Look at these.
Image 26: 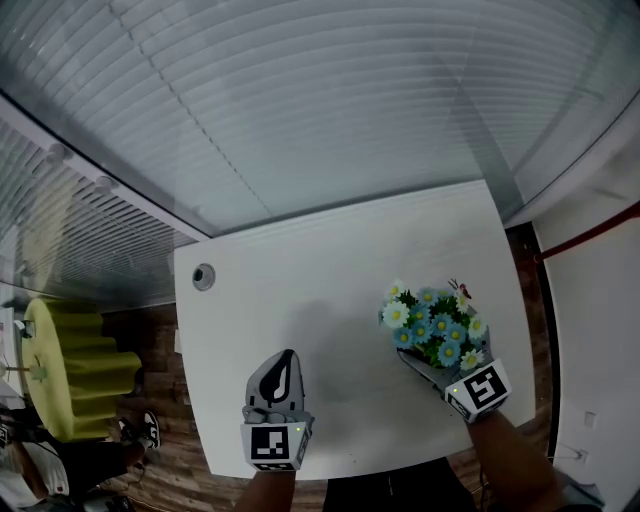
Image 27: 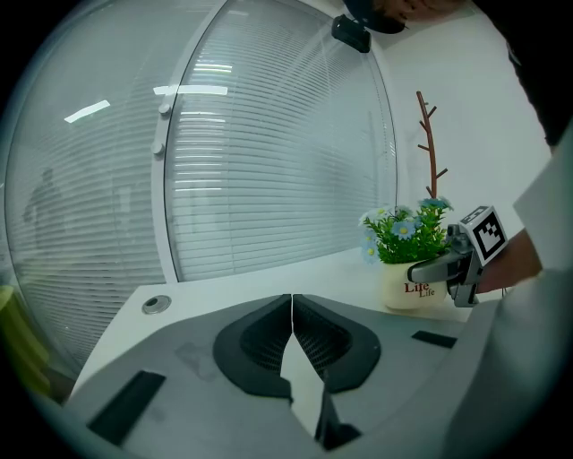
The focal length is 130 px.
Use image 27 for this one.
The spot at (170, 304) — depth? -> Looking through the camera, the spot at (170, 304) is about 9.1 inches away.
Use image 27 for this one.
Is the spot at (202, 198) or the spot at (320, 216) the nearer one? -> From the camera's viewpoint, the closer of the spot at (202, 198) and the spot at (320, 216) is the spot at (202, 198).
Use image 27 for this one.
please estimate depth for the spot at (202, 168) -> The spot at (202, 168) is at a depth of 10.4 inches.
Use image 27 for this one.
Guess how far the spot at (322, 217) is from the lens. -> Along the camera's viewing axis, the spot at (322, 217) is 17.7 inches out.
